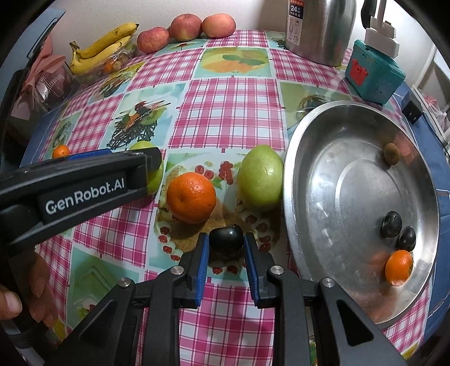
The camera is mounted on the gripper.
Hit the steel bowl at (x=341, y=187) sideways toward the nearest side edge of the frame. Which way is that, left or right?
Right.
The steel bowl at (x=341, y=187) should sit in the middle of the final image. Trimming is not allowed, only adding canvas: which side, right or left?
Right.
